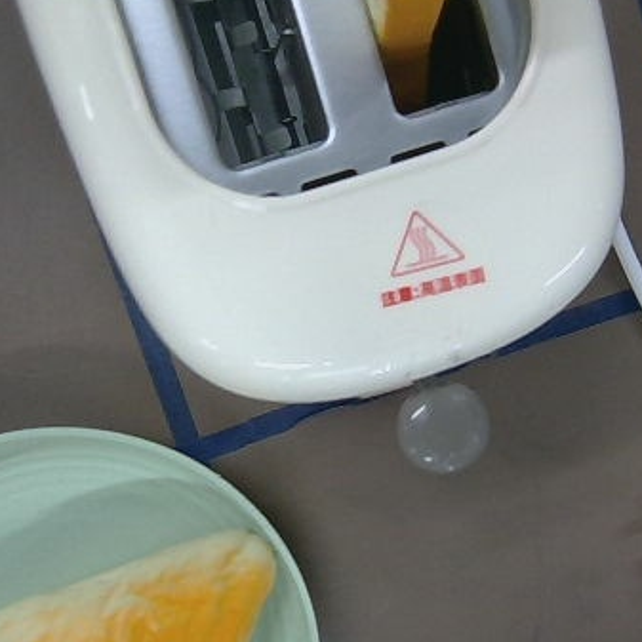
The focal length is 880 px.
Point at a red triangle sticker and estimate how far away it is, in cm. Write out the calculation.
Pixel: (427, 248)
Opposite edges: (398, 275), (440, 233)
Apparent size = sqrt((440 - 398)^2 + (275 - 233)^2) = 59 px
Physical size ≈ 1.4 cm
Depth = focal length * physical size / apparent size = 880 * 1.4 / 59 = 20.9 cm
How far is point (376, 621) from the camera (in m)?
0.379
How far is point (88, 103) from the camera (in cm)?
19.5
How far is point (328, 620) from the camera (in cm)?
37.7
